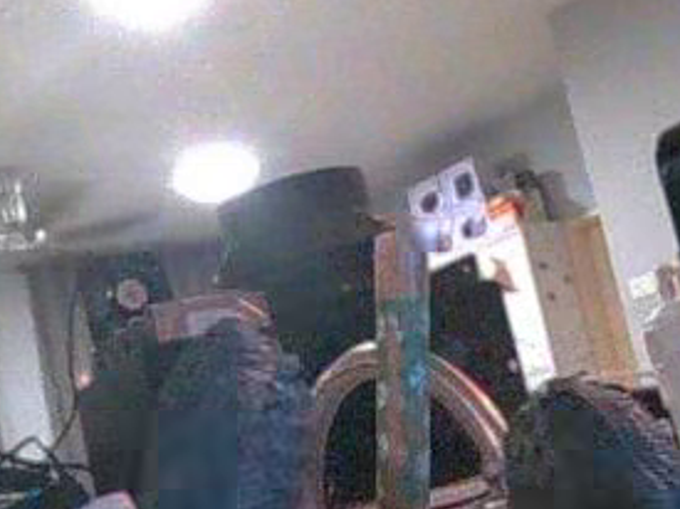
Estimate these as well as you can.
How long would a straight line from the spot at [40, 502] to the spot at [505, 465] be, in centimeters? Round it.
Around 48 centimeters, point to point.
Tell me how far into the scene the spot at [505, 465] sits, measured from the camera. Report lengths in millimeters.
I'd say 103 millimeters.
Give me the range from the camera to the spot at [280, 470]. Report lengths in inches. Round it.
3 inches, roughly.
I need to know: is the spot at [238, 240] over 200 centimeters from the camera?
No.
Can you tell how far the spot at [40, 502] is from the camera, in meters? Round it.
It's 0.53 meters away.
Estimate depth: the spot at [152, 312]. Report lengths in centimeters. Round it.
78 centimeters from the camera.
